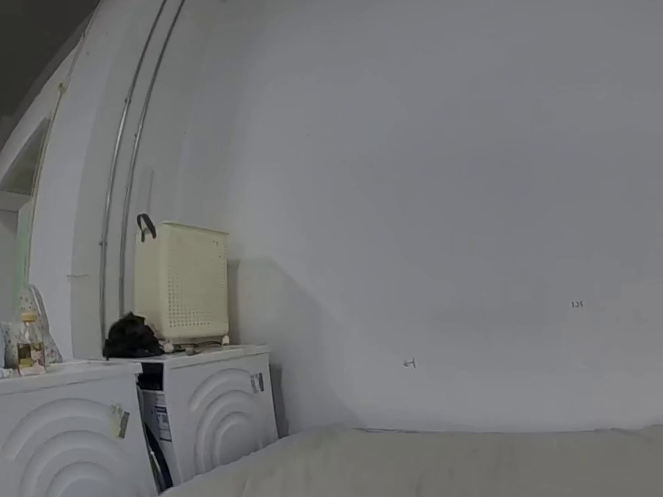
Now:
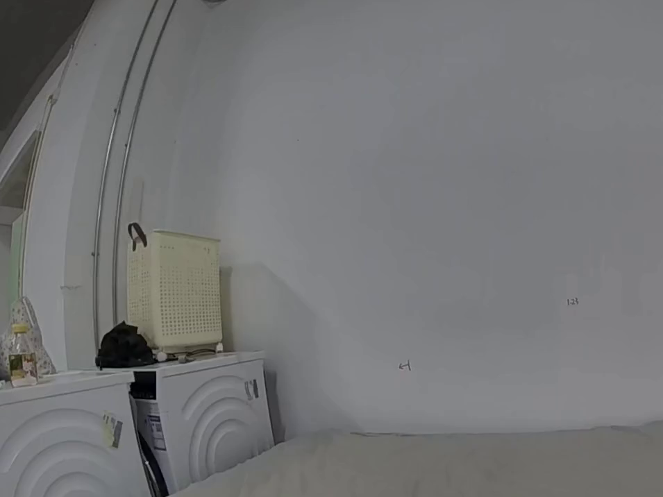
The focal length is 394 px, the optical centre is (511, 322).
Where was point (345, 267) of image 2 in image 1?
[353, 264]
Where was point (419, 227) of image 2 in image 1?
[427, 226]
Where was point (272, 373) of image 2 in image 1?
[277, 367]
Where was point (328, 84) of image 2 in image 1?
[340, 81]
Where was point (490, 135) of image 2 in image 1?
[500, 137]
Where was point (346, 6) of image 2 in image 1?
[359, 4]
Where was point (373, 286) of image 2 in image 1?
[380, 283]
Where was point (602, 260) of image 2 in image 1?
[607, 264]
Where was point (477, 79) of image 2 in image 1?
[488, 81]
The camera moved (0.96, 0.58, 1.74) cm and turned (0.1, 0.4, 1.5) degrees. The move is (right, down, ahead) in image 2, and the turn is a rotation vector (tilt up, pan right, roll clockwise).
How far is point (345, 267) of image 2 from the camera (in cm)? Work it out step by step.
In image 1: (353, 264)
Lens distortion: too large to triangulate
Depth by eye ≈ 149.8 cm
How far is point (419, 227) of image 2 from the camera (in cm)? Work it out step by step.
In image 1: (427, 226)
Lens distortion: small
Corrected for the turn = (427, 226) rotated by (-0.1, -0.4, -1.5) degrees = (422, 229)
Parallax in x = 422 − 419 = 3 px, too small to triangulate
Depth by eye ≈ 146.2 cm
